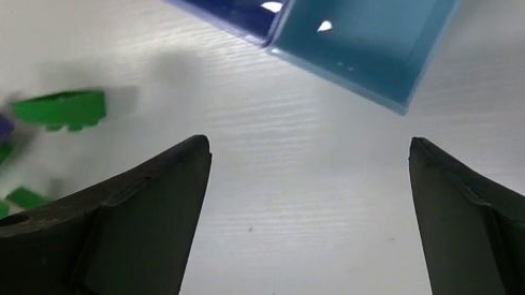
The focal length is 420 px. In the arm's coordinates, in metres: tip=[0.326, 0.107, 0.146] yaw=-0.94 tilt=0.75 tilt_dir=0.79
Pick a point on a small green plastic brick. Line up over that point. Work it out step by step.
Small green plastic brick: at (72, 111)
Where the gripper would land: (345, 95)
Error right in the picture ≈ -0.171 m
Error up in the picture ≈ -0.008 m
Picture right, in the arm's axes = (cos(yaw), sin(yaw)) = (cos(-0.94), sin(-0.94)) = (0.590, -0.808)
Picture up, in the arm's axes = (-sin(yaw), cos(yaw)) = (0.808, 0.590)
Move = error right · picture right + error up · picture up = -0.171 · (0.590, -0.808) + (-0.008) · (0.808, 0.590) = (-0.107, 0.133) m
New position = tip + move = (0.326, 0.107) + (-0.107, 0.133) = (0.219, 0.240) m
Distance to move = √((-0.107)² + 0.133²) = 0.171 m
Lined up before moving (within 0.02 m)? 0.171 ≥ 0.02, so no
